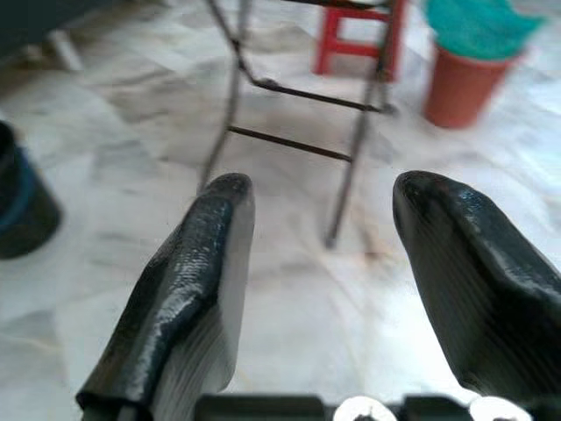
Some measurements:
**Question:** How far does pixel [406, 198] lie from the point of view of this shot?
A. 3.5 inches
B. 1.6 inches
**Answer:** A. 3.5 inches

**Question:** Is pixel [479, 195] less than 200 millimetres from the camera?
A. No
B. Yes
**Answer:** B. Yes

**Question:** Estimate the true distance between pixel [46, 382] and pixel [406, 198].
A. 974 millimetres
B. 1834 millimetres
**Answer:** A. 974 millimetres

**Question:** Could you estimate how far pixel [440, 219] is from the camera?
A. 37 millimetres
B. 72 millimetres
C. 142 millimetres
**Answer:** B. 72 millimetres

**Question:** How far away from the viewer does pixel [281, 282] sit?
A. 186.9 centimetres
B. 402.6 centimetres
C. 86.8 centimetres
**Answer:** C. 86.8 centimetres

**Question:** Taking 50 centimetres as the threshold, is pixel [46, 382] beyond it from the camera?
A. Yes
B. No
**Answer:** A. Yes

